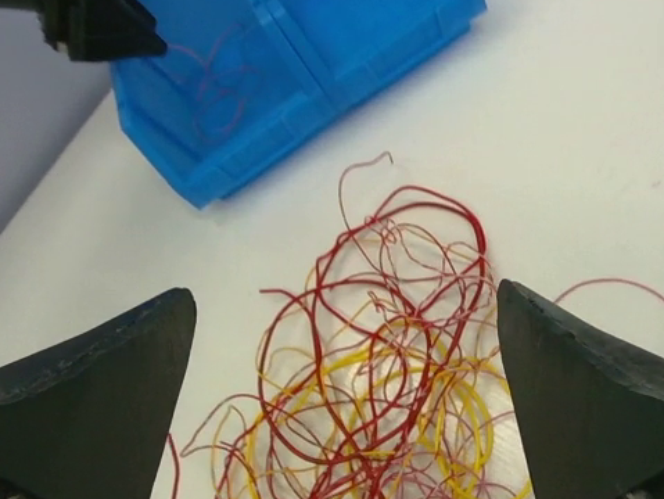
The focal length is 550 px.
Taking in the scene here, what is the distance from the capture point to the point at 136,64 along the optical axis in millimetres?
546

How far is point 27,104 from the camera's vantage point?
0.67 m

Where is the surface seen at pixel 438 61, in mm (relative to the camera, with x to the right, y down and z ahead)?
(94, -166, 472)

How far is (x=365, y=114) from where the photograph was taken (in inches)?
19.02

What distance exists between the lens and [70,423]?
3.52 inches

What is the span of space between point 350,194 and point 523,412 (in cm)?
33.8

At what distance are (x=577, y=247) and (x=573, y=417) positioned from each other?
277mm

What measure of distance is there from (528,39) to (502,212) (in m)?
0.17

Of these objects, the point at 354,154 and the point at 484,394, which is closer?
the point at 484,394

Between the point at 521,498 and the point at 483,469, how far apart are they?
25mm

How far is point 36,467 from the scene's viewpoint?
3.19 inches

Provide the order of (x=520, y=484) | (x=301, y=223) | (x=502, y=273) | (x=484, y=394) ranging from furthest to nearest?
(x=301, y=223), (x=502, y=273), (x=484, y=394), (x=520, y=484)

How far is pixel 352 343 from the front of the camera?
1.271ft

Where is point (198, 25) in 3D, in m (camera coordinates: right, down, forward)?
(-0.145, -0.245, 0.596)

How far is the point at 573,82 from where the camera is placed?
1.312 ft

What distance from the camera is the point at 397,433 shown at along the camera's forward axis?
0.33 metres

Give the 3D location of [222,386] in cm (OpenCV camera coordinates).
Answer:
(-8.2, 10.3, 42.4)

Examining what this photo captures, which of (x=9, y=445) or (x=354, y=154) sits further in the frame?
(x=354, y=154)

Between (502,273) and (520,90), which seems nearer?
(502,273)

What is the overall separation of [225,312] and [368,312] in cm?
12.8

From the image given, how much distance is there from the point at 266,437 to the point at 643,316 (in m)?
0.26

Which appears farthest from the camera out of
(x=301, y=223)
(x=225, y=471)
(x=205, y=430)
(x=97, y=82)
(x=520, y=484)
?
(x=97, y=82)

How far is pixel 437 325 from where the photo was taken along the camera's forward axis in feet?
1.19
